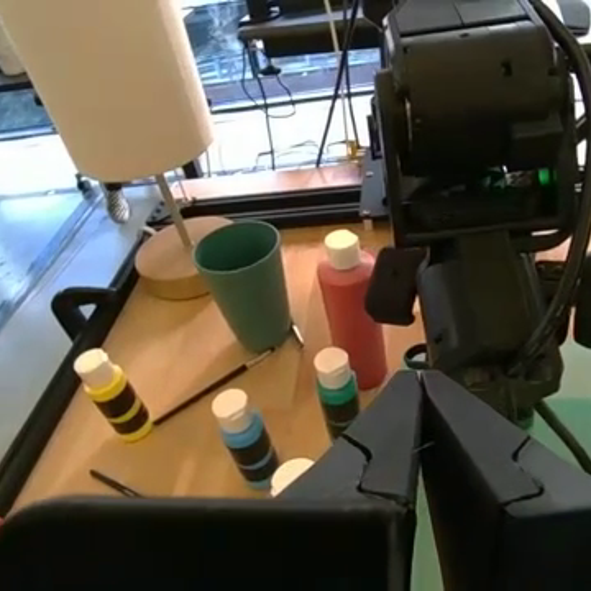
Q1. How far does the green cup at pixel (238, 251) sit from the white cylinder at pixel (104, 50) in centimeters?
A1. ~21.7 cm.

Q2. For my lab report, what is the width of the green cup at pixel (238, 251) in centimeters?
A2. ~7.2 cm.

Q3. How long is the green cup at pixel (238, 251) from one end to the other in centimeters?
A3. ~13.1 cm.

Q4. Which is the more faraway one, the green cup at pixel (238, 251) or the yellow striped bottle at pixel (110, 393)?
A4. The green cup.

